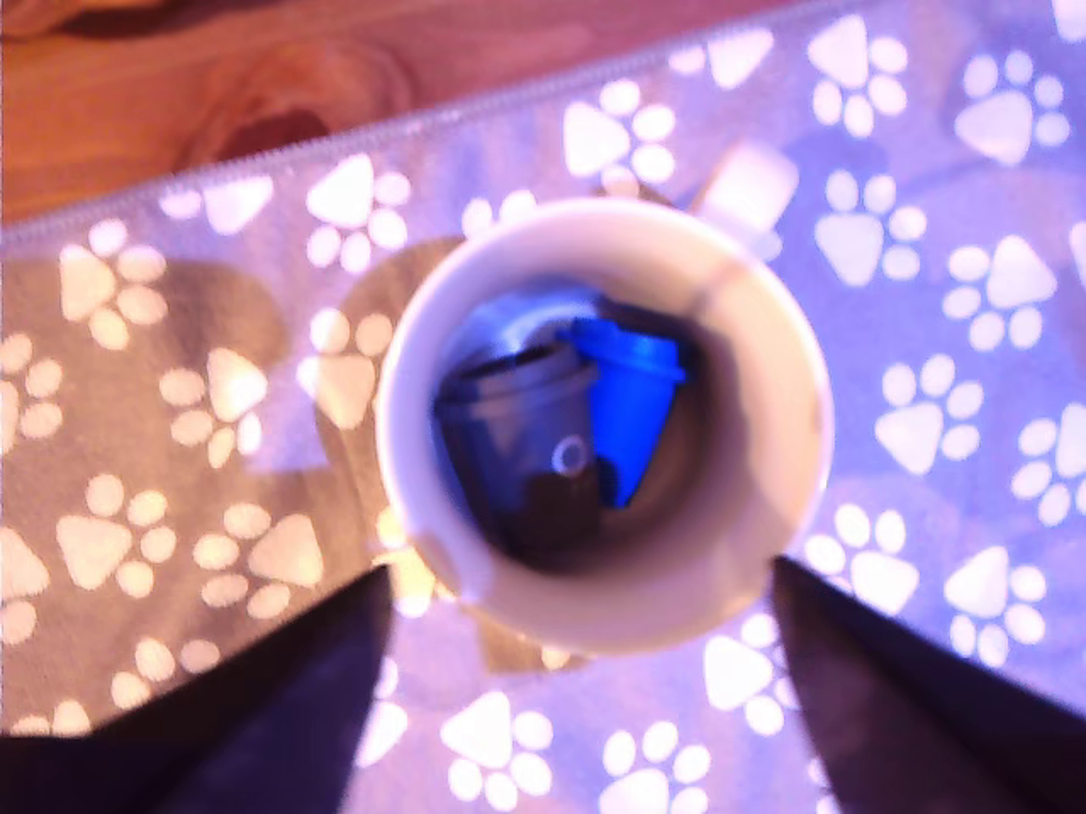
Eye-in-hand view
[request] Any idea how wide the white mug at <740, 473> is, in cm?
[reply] 8.0 centimetres
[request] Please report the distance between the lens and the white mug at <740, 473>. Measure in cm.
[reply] 16.1 centimetres
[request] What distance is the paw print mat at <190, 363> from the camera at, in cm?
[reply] 20.7 centimetres
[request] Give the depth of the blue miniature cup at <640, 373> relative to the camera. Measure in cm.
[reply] 17.6 centimetres
